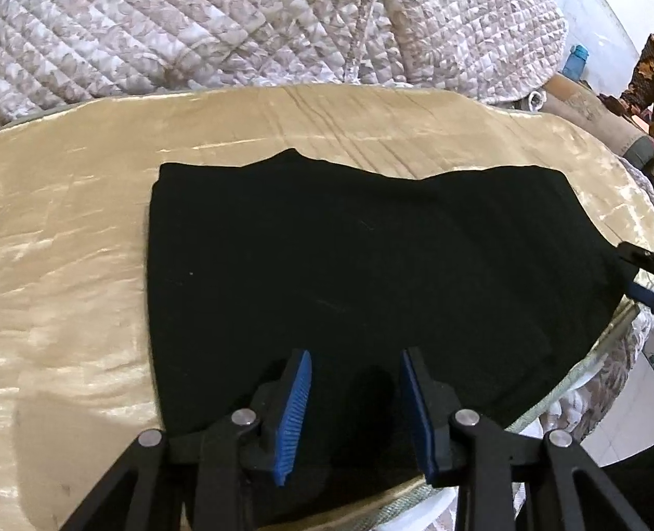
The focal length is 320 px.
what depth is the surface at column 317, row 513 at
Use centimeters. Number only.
9.6
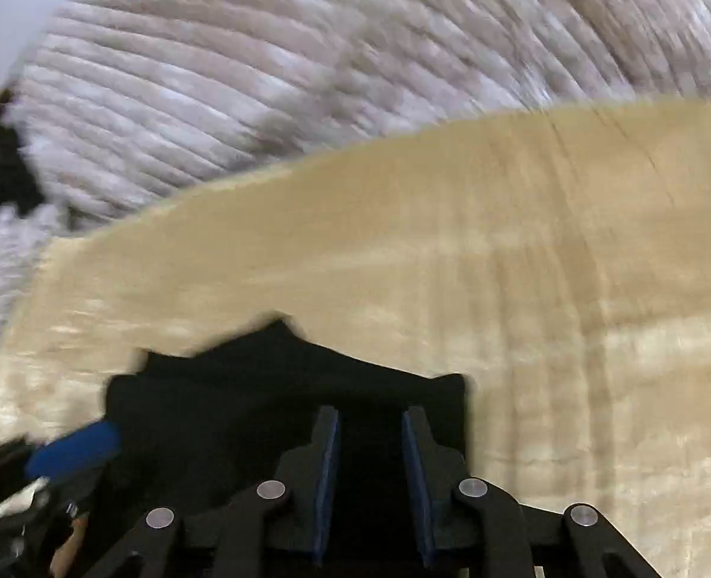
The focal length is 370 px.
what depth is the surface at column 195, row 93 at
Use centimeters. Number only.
39.9
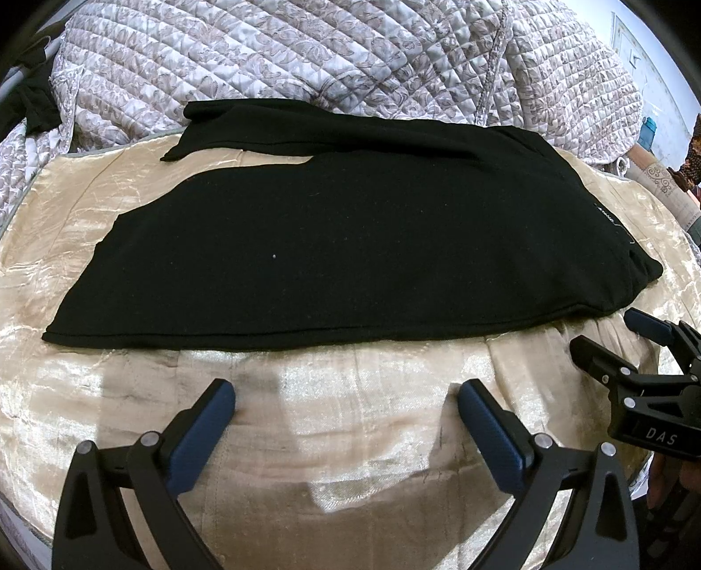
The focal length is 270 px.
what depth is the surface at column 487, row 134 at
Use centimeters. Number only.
31.2
